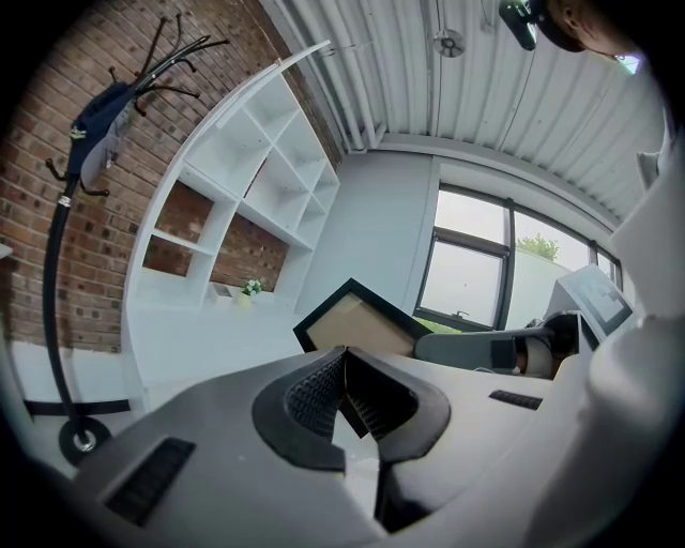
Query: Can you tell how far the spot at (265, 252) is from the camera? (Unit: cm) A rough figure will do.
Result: Around 119 centimetres.
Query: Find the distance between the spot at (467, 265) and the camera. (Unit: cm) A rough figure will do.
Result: Around 145 centimetres.
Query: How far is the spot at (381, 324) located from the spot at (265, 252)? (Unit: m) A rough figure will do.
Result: Around 1.23 metres.
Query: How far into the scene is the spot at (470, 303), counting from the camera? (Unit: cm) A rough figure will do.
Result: Around 138 centimetres.
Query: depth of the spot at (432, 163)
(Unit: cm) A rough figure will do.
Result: Around 146 centimetres.
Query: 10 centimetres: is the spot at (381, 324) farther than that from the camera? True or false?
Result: True.
